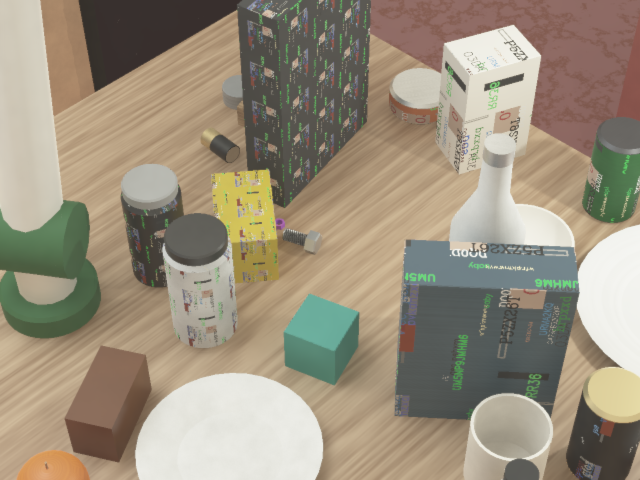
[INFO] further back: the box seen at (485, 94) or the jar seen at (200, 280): the box
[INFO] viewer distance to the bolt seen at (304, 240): 1.44 meters
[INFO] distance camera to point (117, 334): 1.36 meters
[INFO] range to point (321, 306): 1.31 meters
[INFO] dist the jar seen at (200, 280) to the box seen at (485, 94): 0.44 meters
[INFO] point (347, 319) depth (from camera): 1.29 meters
